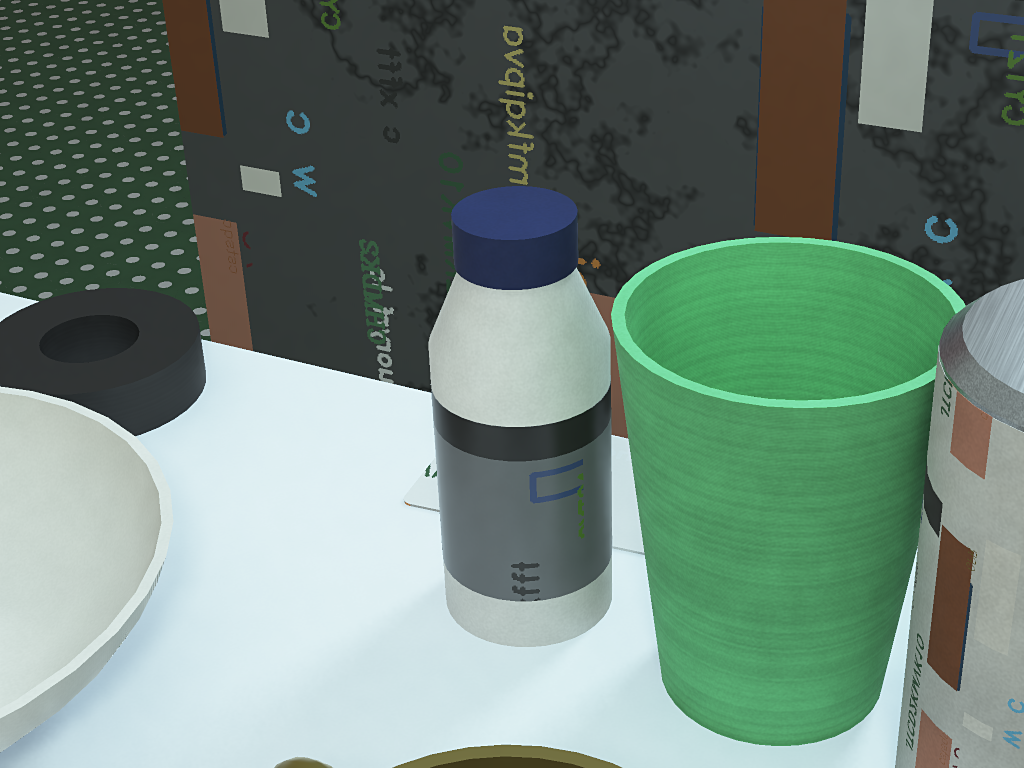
estimated depth of point (23, 655): 44.7 centimeters
the bottle at (522, 424) to point (109, 634) dist: 10.8 centimeters
depth reading for the cup at (779, 482): 36.5 centimeters
farther item, the bottle at (522, 424) vs point (43, 106): Point (43, 106)
point (451, 496) distance from viewpoint: 43.7 centimeters
distance camera to point (1005, 530): 32.6 centimeters
